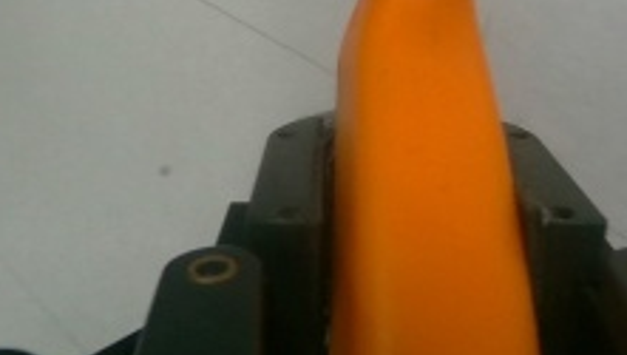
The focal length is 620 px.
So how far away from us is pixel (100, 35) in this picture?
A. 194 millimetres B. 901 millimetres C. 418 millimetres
A.
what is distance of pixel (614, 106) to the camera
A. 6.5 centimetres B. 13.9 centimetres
B.
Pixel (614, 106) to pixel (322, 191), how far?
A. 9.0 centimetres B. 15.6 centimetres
A.
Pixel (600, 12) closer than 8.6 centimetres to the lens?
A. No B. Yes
A.
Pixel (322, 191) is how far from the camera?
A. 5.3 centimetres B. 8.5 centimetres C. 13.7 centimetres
B.
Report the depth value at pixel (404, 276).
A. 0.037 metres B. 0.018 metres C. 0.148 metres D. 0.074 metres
D.
